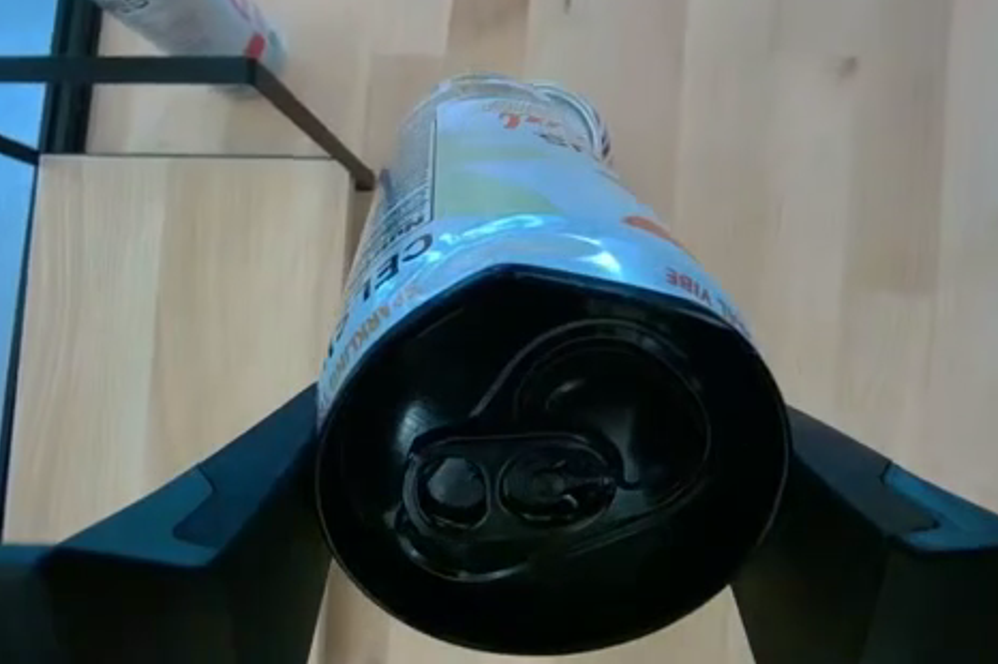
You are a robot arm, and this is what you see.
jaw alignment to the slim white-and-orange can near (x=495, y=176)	Left: 0 cm, up: 4 cm.
